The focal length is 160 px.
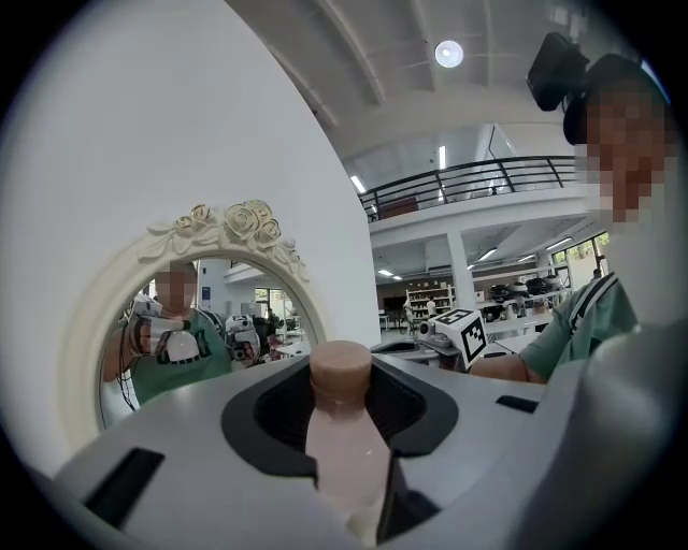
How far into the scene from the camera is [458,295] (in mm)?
2197

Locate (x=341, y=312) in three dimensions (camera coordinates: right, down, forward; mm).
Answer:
(-5, 120, 513)

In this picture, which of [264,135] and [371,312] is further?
[371,312]

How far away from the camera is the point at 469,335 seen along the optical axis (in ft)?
0.617

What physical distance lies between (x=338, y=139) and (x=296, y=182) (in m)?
4.602

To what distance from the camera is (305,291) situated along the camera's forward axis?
1.176ft

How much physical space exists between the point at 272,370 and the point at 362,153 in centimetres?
480.0

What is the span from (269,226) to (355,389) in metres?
0.266

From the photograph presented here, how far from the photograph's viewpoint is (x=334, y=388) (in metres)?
0.082

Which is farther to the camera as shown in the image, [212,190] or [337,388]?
[212,190]

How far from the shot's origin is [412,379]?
0.214ft

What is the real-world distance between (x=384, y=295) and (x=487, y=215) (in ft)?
14.613

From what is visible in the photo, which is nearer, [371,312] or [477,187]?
[371,312]

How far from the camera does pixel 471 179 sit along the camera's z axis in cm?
257.0

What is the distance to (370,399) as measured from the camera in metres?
0.087

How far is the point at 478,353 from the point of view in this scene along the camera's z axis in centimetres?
18.6

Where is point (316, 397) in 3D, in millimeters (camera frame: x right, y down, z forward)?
(-17, 78, 88)
